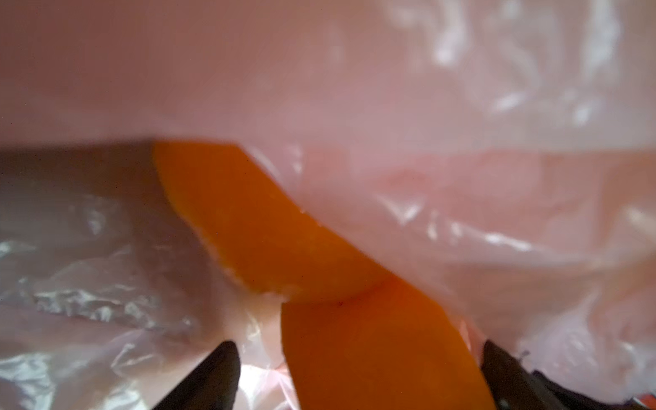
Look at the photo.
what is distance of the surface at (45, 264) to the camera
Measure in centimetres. Around 8.6 cm
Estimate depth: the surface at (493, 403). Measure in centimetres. Around 7.8 cm
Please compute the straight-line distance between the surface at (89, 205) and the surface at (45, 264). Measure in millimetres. Around 18 mm
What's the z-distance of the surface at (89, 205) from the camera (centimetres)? Around 8.6 cm
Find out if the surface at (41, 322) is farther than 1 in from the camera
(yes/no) Yes
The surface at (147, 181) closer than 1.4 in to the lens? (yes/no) No
